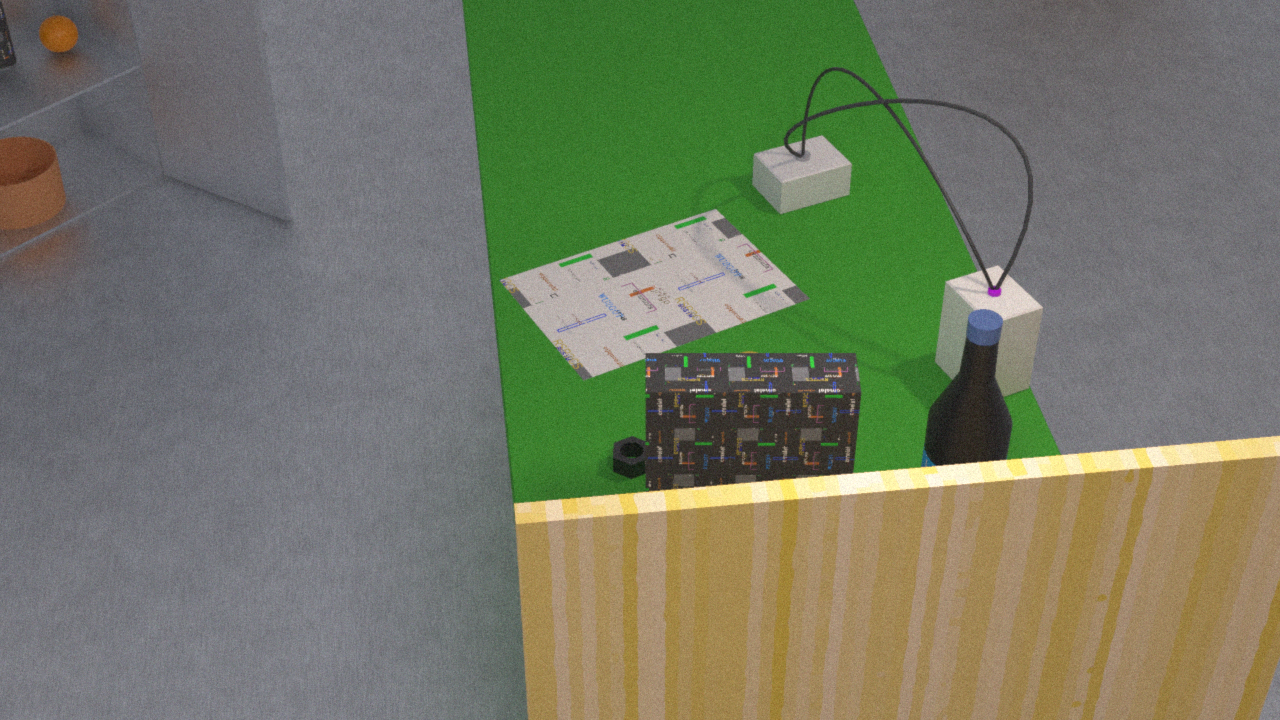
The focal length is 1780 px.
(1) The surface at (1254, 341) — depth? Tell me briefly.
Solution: The surface at (1254, 341) is at a depth of 9.9 feet.
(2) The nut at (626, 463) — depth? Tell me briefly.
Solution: The nut at (626, 463) is at a depth of 6.0 feet.
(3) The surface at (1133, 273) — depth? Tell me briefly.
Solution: The surface at (1133, 273) is at a depth of 10.4 feet.
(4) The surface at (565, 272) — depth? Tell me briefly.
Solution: The surface at (565, 272) is at a depth of 6.9 feet.
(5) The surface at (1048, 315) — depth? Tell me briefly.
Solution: The surface at (1048, 315) is at a depth of 10.1 feet.
